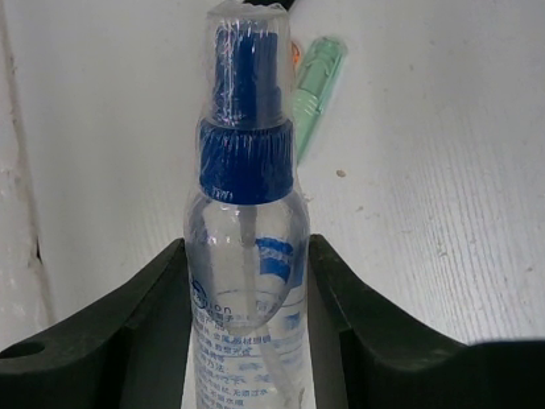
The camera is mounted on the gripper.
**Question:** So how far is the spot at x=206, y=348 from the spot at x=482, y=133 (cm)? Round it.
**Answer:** 24 centimetres

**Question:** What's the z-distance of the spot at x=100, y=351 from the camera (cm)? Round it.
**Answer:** 7 centimetres

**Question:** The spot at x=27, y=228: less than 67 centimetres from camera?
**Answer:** yes

